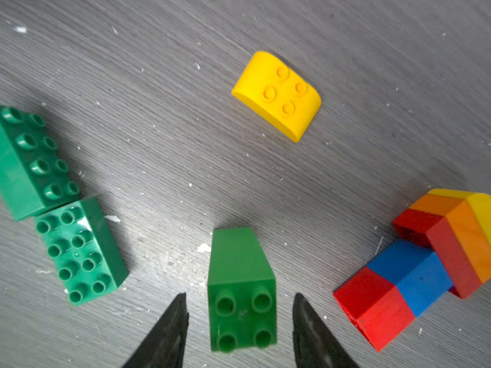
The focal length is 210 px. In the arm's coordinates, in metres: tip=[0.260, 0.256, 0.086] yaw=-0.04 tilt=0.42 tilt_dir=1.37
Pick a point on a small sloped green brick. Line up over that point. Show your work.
Small sloped green brick: at (242, 287)
Spot straight below the gripper: (245, 303)
Gap right in the picture ~ -0.001 m
Gap up in the picture ~ 0.010 m
Picture right, in the arm's axes = (cos(yaw), sin(yaw)) = (cos(-0.04), sin(-0.04)) = (0.999, -0.040)
Picture up, in the arm's axes = (-sin(yaw), cos(yaw)) = (0.040, 0.999)
Move = gap right * picture right + gap up * picture up = -0.001 * (0.999, -0.040) + 0.010 * (0.040, 0.999) = (-0.001, 0.010) m
Target = tip + move = (0.260, 0.256) + (-0.001, 0.010) = (0.259, 0.266) m
Length of the move = sqrt((-0.001)**2 + 0.010**2) = 0.010 m
Lined up already (within 0.02 m)? 0.010 < 0.02, so yes
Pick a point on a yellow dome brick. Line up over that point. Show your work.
Yellow dome brick: at (276, 95)
Spot straight below the gripper: (245, 303)
Gap right in the picture ~ 0.023 m
Gap up in the picture ~ 0.105 m
Picture right, in the arm's axes = (cos(yaw), sin(yaw)) = (cos(-0.04), sin(-0.04)) = (0.999, -0.040)
Picture up, in the arm's axes = (-sin(yaw), cos(yaw)) = (0.040, 0.999)
Move = gap right * picture right + gap up * picture up = 0.023 * (0.999, -0.040) + 0.105 * (0.040, 0.999) = (0.027, 0.104) m
Target = tip + move = (0.260, 0.256) + (0.027, 0.104) = (0.287, 0.360) m
Length of the move = sqrt(0.027**2 + 0.104**2) = 0.107 m
Lined up already (within 0.02 m)? 0.107 >= 0.02, so no
